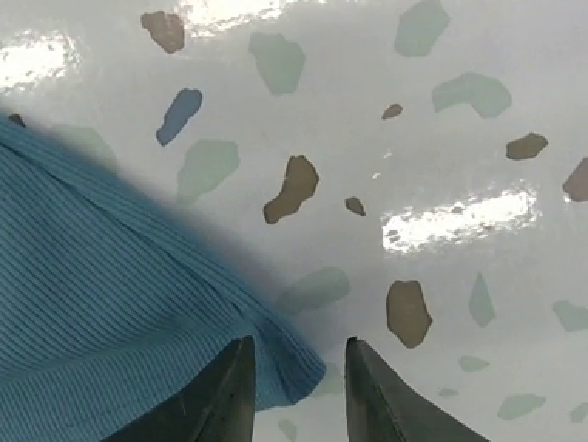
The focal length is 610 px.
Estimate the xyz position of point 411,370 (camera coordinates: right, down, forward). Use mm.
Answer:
(34, 43, 172)

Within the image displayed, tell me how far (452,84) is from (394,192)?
30 millimetres

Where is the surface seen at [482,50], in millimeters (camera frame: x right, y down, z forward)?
(46, -41, 150)

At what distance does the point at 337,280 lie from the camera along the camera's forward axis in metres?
0.165

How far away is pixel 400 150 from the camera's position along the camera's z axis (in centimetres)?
15.6

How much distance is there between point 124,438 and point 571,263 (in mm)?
129

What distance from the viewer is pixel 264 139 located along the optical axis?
0.512 ft

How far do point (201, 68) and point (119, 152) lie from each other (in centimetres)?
3.0

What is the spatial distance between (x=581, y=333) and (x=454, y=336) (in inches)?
1.43

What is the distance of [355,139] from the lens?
6.13 inches

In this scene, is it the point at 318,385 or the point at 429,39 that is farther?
the point at 318,385

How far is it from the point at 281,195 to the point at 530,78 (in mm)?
68

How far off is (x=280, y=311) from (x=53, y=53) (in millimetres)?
86

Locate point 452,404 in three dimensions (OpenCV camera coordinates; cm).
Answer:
(4.7, 5.4, 17.4)

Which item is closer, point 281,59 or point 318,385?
point 281,59

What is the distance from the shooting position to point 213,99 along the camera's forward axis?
0.154 m

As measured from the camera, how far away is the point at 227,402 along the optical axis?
0.329ft

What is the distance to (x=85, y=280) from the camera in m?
0.157

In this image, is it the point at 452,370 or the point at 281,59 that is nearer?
the point at 281,59

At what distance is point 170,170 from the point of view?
0.158 meters

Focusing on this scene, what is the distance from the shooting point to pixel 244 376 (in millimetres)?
123
